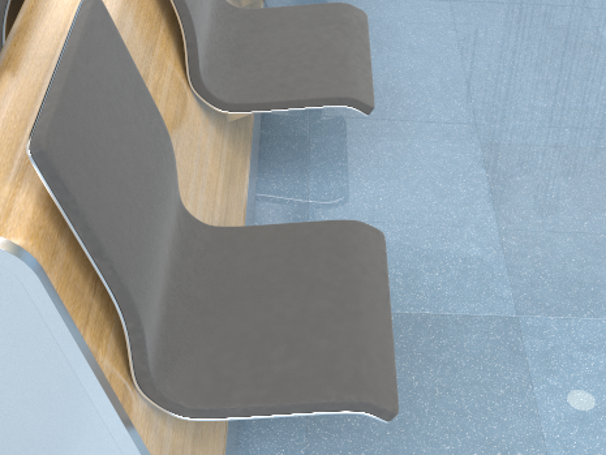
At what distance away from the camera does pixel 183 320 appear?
6.84ft

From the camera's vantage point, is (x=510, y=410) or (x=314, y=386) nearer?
(x=314, y=386)

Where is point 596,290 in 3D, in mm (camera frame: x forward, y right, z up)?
(2812, 710, -150)

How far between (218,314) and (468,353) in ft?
2.41

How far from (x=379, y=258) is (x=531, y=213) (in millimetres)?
919

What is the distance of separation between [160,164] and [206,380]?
1.30 ft

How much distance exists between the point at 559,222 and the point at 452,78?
75 cm

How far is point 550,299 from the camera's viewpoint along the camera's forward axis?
9.12 ft

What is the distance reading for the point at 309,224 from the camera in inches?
91.0

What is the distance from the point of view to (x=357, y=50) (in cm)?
289

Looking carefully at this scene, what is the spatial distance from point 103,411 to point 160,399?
0.43 ft

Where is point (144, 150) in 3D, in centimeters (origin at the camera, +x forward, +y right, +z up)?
(202, -28, 14)

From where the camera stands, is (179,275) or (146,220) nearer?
(146,220)

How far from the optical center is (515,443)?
2.42m

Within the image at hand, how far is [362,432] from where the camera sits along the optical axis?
7.96 feet

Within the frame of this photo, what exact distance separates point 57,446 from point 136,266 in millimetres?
315

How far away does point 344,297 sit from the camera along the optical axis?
2132 mm

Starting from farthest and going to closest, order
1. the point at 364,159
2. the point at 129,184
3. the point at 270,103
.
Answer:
the point at 364,159 > the point at 270,103 > the point at 129,184

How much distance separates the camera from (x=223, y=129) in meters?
2.91

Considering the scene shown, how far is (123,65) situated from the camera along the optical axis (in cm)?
204

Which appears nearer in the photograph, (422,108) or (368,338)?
(368,338)

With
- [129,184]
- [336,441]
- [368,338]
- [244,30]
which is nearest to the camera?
[129,184]

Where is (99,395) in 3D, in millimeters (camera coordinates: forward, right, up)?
(1803, -312, -257)
